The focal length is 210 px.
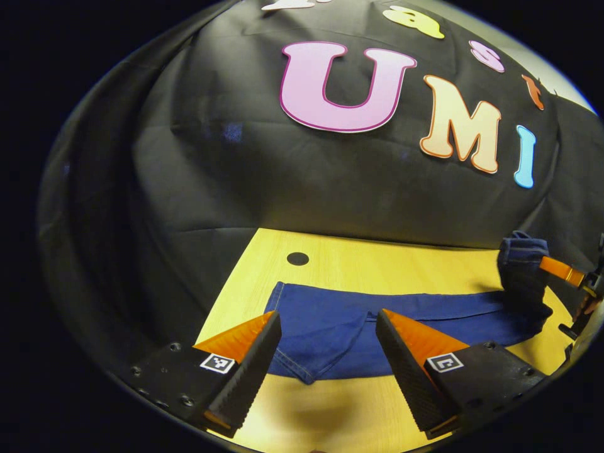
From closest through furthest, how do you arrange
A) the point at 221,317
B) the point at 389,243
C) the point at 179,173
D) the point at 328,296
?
the point at 221,317 → the point at 328,296 → the point at 179,173 → the point at 389,243

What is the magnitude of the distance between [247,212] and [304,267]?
25.5 centimetres

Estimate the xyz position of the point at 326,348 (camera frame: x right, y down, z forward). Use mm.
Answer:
(30, 211, 253)

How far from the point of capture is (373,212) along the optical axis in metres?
0.541

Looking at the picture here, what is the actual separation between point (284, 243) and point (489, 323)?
0.592 m

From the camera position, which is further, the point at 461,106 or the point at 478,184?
the point at 478,184

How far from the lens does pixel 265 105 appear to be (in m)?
0.403

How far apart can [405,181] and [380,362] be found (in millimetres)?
481

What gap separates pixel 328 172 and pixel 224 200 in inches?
12.10

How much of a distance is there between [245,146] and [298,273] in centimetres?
37.9

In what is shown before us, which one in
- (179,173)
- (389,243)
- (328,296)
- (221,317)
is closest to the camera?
(221,317)

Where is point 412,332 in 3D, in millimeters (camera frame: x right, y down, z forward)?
(65, 75, 94)

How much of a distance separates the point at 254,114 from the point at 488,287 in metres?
0.839

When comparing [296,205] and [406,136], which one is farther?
[296,205]

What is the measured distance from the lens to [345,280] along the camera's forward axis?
1.428ft

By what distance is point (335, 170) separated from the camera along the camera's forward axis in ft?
1.591

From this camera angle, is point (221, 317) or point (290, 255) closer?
point (221, 317)

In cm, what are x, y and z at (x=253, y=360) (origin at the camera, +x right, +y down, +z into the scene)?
(-2.8, 7.8, 8.1)

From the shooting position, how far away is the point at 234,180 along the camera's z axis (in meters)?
0.524

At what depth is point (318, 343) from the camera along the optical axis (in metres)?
0.264

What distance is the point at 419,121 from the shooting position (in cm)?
38.4

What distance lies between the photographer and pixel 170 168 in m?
0.487

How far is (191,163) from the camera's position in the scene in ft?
1.607
